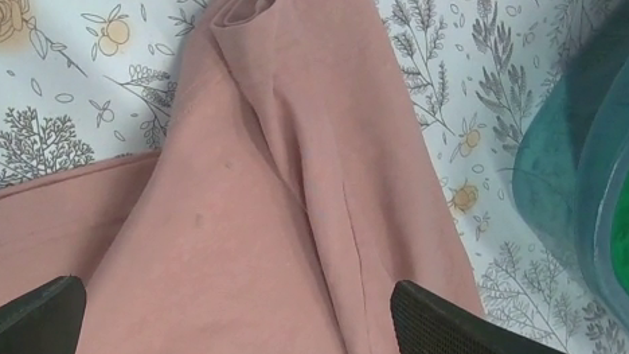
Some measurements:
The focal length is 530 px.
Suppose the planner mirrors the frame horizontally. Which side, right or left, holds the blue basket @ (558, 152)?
left
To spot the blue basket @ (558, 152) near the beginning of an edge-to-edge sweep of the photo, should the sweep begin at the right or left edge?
right
